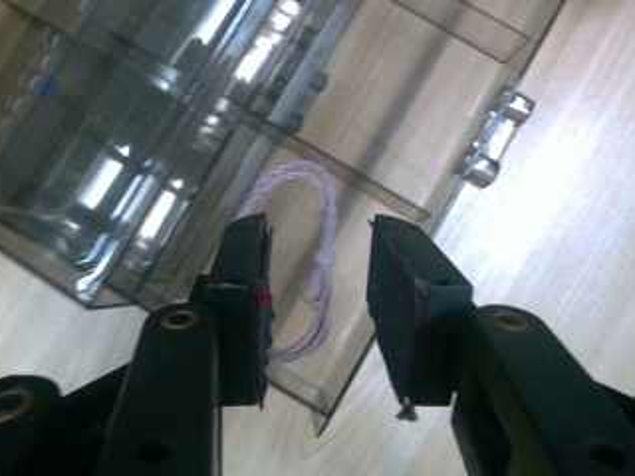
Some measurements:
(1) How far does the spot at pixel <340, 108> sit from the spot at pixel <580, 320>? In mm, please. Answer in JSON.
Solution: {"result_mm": 166}
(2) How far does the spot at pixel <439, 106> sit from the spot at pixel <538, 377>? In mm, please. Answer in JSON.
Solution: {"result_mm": 203}
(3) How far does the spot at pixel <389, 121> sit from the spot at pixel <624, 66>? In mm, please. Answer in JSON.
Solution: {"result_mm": 129}
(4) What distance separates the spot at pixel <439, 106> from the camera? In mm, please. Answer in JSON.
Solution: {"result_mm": 240}
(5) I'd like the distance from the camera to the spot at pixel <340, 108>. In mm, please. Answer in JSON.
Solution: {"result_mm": 238}
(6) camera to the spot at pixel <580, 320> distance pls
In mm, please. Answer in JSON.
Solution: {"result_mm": 230}
